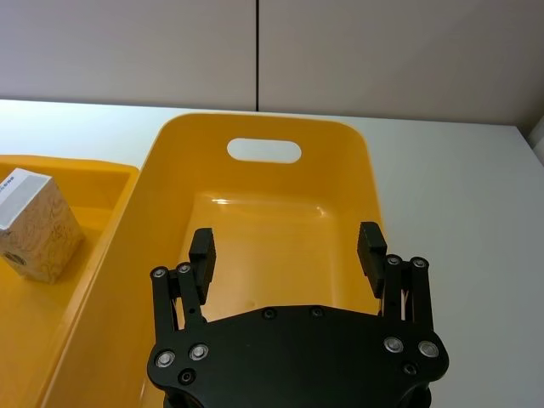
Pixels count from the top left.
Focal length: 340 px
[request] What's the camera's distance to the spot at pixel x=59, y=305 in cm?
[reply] ~31.2 cm.
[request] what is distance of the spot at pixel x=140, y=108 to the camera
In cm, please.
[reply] ~51.6 cm.
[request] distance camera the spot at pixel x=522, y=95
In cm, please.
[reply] ~43.5 cm.
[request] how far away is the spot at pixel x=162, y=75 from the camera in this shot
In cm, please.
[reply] ~48.5 cm.
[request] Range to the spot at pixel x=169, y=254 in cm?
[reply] ~33.9 cm.
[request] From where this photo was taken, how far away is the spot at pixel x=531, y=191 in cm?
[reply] ~41.6 cm.
